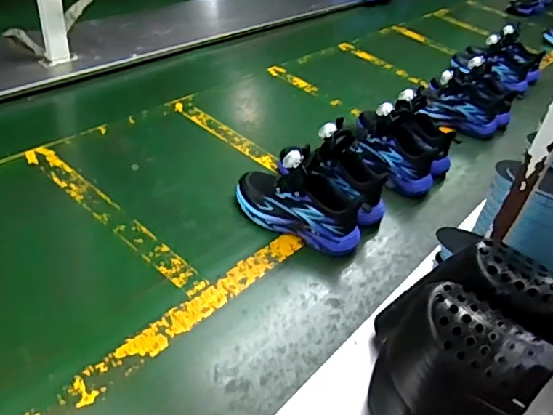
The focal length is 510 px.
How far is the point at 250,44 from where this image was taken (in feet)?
4.37

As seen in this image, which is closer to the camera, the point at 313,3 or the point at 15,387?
the point at 15,387

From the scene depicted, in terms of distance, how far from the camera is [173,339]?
63.2cm

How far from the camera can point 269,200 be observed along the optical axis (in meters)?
0.79

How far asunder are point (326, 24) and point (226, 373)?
1291mm

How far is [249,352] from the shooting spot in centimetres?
62.5

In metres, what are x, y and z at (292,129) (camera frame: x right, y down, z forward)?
(0.035, -0.170, 1.104)

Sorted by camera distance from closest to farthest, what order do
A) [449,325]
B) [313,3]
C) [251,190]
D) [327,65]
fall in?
[449,325] → [251,190] → [327,65] → [313,3]

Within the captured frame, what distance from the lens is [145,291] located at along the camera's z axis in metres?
0.68

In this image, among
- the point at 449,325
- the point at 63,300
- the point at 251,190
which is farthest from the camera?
the point at 251,190

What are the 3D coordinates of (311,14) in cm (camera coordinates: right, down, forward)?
(10.7, -58.9, 155.4)

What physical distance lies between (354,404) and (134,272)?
33.9 centimetres

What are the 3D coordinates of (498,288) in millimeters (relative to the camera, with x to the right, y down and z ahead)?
(199, 73, 450)

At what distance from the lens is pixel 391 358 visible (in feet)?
1.69

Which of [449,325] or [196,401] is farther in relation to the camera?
[196,401]

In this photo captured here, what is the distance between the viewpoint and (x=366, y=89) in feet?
3.91

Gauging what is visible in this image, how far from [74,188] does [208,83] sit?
0.51 m

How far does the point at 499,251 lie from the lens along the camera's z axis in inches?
18.36

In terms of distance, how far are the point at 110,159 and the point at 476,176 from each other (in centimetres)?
68.3

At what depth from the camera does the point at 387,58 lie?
4.736 ft

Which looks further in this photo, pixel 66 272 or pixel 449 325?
pixel 66 272

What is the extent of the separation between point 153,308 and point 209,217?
0.629 feet

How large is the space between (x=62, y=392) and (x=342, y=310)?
0.35m
